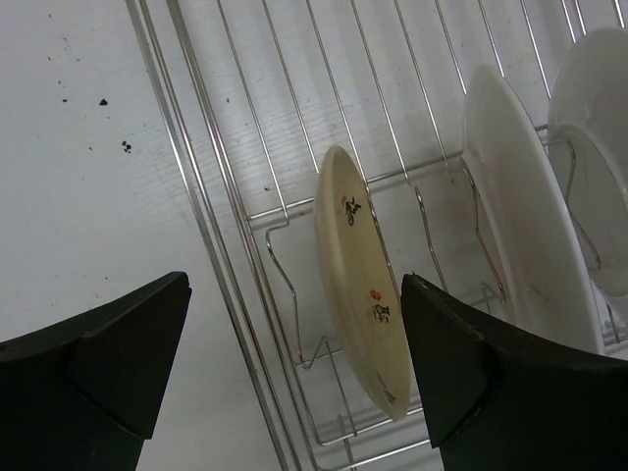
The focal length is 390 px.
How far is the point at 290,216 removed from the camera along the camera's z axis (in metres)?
0.29

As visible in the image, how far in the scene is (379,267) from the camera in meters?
0.29

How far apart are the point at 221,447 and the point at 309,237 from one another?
0.18 metres

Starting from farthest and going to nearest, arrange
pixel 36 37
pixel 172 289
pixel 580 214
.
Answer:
pixel 36 37
pixel 580 214
pixel 172 289

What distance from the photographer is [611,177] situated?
0.19 metres

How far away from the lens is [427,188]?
30.1cm

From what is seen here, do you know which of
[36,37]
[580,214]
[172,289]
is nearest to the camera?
[172,289]

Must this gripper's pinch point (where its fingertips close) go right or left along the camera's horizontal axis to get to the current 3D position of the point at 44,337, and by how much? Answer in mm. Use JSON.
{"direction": "left", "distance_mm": 52}

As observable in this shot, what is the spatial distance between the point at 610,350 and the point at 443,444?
30.3cm

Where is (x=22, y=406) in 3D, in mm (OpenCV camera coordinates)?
(-48, 28, 64)

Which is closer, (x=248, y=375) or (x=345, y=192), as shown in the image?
(x=345, y=192)

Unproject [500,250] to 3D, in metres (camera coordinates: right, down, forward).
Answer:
(0.087, 0.005, 0.171)

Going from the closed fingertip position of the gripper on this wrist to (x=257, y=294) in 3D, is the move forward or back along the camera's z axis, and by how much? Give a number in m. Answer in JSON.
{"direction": "forward", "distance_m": 0.145}

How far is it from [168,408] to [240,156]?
0.656 feet

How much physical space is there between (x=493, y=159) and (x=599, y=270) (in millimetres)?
126

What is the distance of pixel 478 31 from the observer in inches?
11.80

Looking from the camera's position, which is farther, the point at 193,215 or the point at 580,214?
the point at 193,215

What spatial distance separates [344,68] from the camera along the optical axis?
294 millimetres

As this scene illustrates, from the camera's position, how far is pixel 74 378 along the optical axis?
7.8 cm

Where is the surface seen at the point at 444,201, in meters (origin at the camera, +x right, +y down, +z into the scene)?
(0.108, -0.030, 0.302)

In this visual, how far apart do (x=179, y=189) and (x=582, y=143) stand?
0.26 metres

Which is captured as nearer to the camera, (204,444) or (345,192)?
(345,192)

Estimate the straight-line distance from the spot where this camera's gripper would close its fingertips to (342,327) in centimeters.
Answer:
3.2

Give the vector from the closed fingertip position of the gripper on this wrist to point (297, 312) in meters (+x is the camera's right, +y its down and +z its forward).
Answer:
(-0.001, 0.040, 0.148)

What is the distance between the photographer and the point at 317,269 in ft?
0.97

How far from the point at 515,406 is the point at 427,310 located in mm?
51

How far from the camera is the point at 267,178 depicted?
0.29 meters
